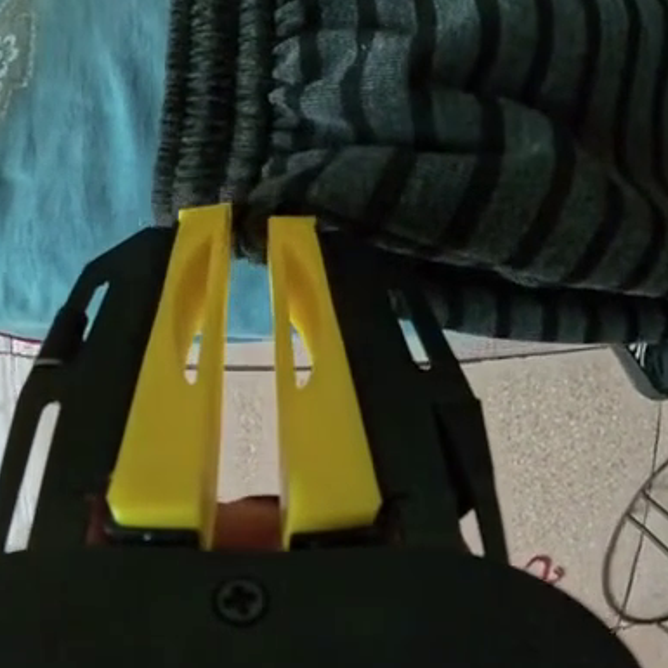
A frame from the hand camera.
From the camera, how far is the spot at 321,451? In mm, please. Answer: 76 millimeters
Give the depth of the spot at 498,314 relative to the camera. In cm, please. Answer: 24.3 centimeters
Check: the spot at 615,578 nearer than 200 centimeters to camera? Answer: yes
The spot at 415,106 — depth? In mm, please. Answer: 182 millimeters
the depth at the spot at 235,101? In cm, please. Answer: 20.8 centimeters
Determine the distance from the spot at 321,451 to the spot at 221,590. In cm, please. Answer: 2.7 centimeters
